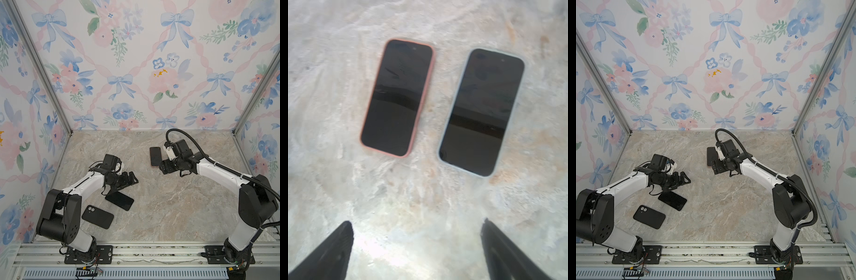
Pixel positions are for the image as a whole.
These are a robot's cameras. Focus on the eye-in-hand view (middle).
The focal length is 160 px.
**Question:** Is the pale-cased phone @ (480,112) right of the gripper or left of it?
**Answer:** right

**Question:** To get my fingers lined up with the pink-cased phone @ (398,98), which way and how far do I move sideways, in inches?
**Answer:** 1.0 in to the left

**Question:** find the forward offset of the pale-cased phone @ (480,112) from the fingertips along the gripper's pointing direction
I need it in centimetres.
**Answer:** 12.9 cm

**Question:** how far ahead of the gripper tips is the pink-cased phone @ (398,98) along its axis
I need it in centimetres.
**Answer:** 15.5 cm

